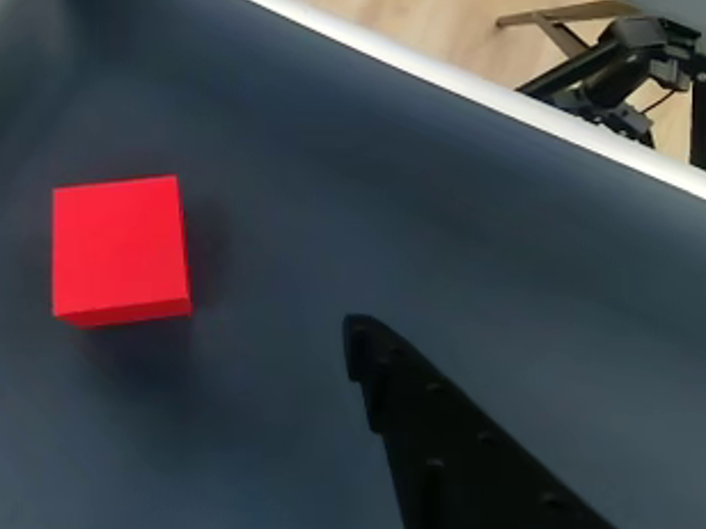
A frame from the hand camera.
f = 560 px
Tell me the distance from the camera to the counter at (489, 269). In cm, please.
Maybe 16.8 cm.
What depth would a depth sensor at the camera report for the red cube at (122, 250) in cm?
Around 12.3 cm.
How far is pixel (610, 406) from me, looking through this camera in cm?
It's roughly 16.6 cm from the lens.
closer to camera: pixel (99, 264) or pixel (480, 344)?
pixel (99, 264)
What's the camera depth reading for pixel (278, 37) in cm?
Maybe 17.2 cm.
